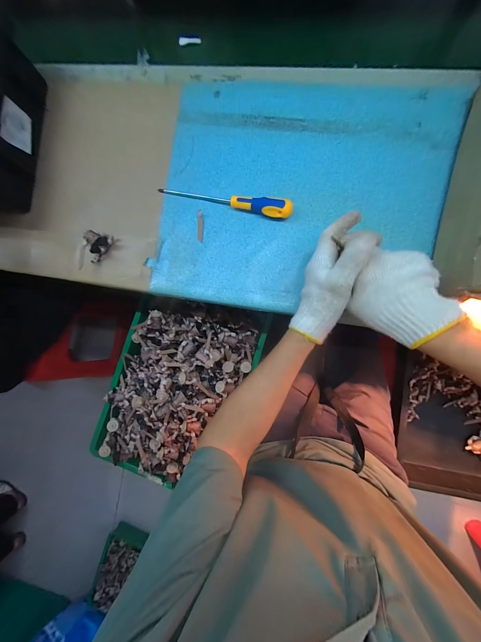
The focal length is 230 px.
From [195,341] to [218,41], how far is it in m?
0.971

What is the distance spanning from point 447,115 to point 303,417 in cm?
59.5

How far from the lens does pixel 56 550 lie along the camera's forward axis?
1120 millimetres

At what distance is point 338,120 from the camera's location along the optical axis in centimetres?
39.9

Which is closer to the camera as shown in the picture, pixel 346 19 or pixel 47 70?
pixel 47 70

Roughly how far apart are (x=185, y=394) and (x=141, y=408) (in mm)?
115

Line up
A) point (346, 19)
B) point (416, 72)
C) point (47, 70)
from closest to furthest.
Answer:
1. point (416, 72)
2. point (47, 70)
3. point (346, 19)

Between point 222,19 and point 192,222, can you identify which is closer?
point 192,222

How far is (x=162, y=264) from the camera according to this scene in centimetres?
43.4

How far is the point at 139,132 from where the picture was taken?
471 millimetres

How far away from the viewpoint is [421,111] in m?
0.383

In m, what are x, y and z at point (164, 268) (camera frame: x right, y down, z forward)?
(-0.145, -0.100, 0.433)

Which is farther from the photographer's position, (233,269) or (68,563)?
(68,563)

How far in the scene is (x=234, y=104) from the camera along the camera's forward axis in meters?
0.421

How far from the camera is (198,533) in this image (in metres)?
0.220

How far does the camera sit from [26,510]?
3.711ft

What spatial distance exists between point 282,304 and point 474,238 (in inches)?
10.38

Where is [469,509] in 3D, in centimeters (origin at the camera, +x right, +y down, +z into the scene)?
(100.5, 83.0, 99.6)

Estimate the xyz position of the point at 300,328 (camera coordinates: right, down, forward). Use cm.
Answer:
(8.2, 1.1, 31.2)

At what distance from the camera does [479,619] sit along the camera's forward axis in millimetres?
177

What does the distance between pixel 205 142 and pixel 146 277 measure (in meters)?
0.277

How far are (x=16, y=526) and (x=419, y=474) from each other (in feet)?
5.697

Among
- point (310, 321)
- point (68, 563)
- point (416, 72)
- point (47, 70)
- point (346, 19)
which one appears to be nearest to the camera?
point (310, 321)
